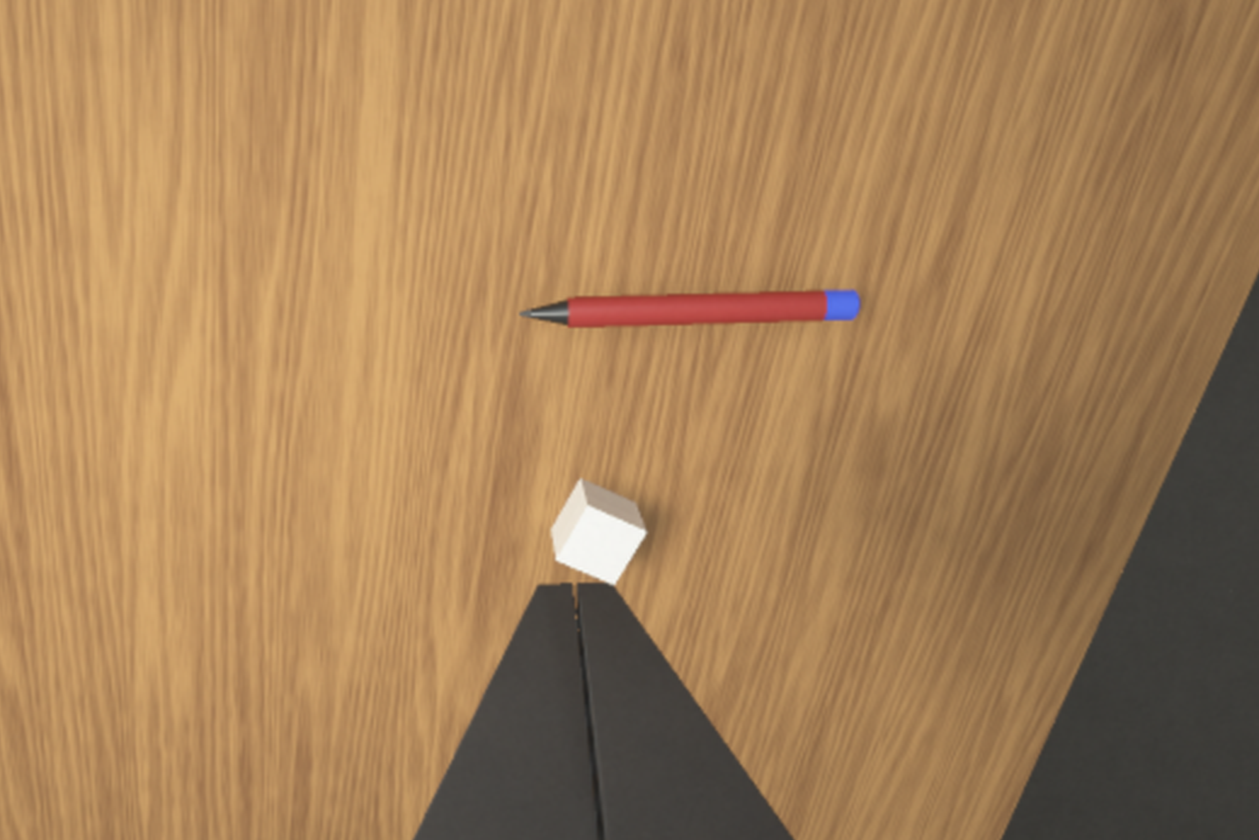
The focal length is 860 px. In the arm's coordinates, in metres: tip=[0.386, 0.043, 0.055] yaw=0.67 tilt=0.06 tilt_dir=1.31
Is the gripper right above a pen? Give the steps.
Pen: at (699, 309)
Going straight down, the gripper lands at: (531, 367)
Offset right in the image ≈ 0.055 m
Offset up in the image ≈ 0.020 m
Image right, in the arm's axes = (cos(yaw), sin(yaw)) = (cos(0.67), sin(0.67)) = (0.784, 0.621)
Image up, in the arm's axes = (-sin(yaw), cos(yaw)) = (-0.621, 0.784)
Move = offset right · image right + offset up · image up = 0.055 · (0.784, 0.621) + 0.020 · (-0.621, 0.784) = (0.031, 0.050) m
New position = tip + move = (0.386, 0.043) + (0.031, 0.050) = (0.417, 0.093) m
Length of the move = √(0.031² + 0.050²) = 0.059 m
Lined up (within 0.02 m)? 0.059 ≥ 0.02, so no
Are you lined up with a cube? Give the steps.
Cube: at (597, 532)
Going straight down, the gripper lands at: (531, 367)
Offset right in the image ≈ 0.022 m
Offset up in the image ≈ -0.053 m
Image right, in the arm's axes = (cos(yaw), sin(yaw)) = (cos(0.67), sin(0.67)) = (0.784, 0.621)
Image up, in the arm's axes = (-sin(yaw), cos(yaw)) = (-0.621, 0.784)
Move = offset right · image right + offset up · image up = 0.022 · (0.784, 0.621) + (-0.053) · (-0.621, 0.784) = (0.050, -0.028) m
New position = tip + move = (0.386, 0.043) + (0.050, -0.028) = (0.436, 0.015) m
Length of the move = √(0.050² + (-0.028)²) = 0.057 m
Lined up (within 0.02 m)? 0.057 ≥ 0.02, so no
